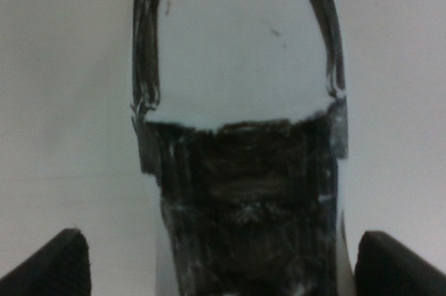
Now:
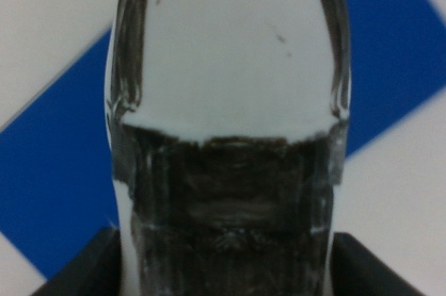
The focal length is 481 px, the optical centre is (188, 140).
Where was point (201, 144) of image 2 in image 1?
moved
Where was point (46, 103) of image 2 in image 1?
out of view
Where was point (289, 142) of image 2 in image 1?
moved
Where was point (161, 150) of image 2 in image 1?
moved
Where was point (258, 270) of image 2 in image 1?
moved
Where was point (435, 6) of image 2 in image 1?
out of view
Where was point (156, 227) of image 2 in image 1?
moved
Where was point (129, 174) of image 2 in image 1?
on the gripper
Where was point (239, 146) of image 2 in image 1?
moved
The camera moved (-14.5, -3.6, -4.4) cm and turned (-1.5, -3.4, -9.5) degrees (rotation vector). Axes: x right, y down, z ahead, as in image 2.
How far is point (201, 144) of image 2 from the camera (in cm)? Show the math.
Match in image 1: it moved, so can't triangulate
Depth by eye ≈ 8.6 cm
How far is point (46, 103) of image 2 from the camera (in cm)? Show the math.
Match in image 1: out of view, so can't triangulate
Depth by eye ≈ 20.3 cm
